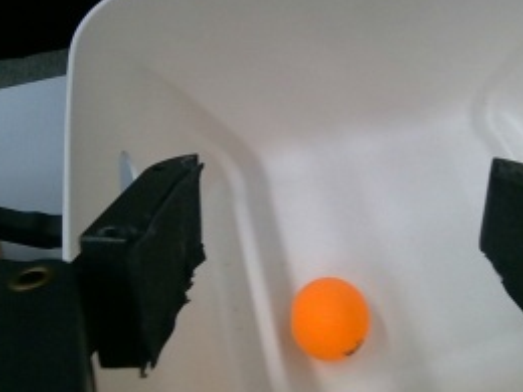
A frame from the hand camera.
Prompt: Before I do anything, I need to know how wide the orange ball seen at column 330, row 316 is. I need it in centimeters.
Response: roughly 3.9 centimeters

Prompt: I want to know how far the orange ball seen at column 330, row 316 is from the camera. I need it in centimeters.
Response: Somewhere near 22.0 centimeters.

